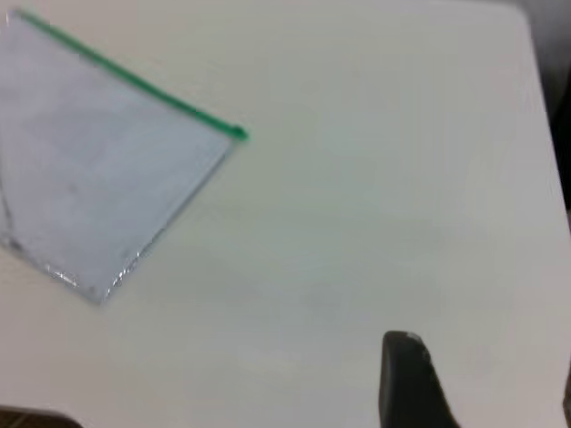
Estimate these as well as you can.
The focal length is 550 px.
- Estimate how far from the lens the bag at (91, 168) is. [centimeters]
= 56.0
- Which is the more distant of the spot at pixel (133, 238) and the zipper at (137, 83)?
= zipper at (137, 83)
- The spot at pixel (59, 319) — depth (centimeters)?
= 48.0
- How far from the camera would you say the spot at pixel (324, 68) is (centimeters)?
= 65.6
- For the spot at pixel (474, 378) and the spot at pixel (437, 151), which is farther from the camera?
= spot at pixel (437, 151)
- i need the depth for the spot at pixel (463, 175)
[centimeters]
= 58.9
